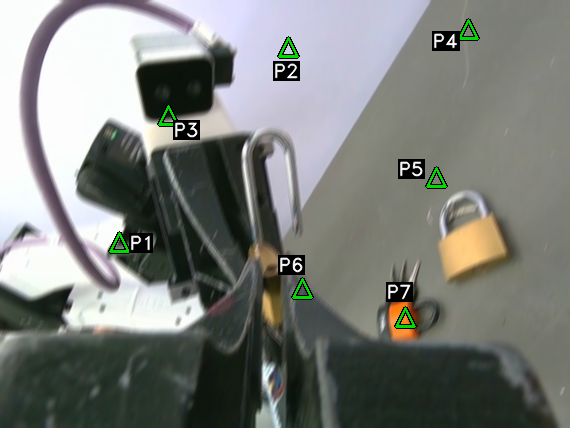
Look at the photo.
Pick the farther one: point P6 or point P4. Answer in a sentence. It would be point P4.
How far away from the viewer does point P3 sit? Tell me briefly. Around 8.1 inches.
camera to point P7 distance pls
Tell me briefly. Depth: 15.1 inches.
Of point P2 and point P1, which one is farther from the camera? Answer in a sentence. Point P2 is further.
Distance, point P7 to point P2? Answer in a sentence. They're about 21.5 inches apart.
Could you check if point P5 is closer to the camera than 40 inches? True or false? True
